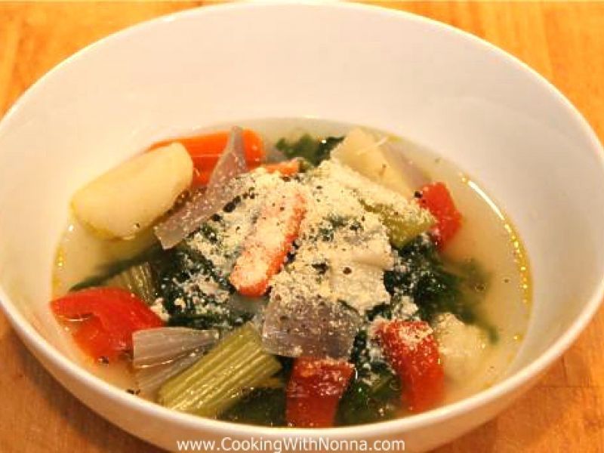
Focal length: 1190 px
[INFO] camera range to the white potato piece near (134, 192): 37.6 cm
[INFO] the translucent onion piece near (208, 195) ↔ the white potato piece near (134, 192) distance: 2.4 cm
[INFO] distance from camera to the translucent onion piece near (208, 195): 37.3 cm
